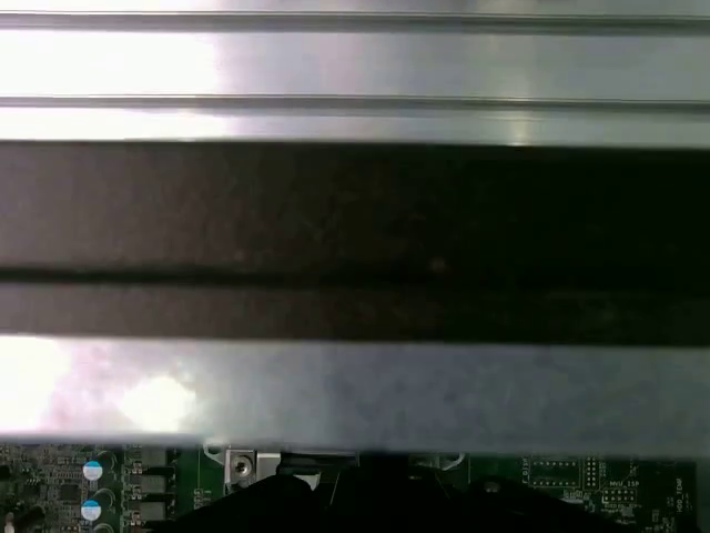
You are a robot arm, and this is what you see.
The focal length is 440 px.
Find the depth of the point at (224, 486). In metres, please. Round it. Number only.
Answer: 0.17
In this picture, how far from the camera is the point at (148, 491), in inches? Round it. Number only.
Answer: 7
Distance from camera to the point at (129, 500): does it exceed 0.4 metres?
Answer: no
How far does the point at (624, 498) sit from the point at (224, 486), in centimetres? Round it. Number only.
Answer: 16
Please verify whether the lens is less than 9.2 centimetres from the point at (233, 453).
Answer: no
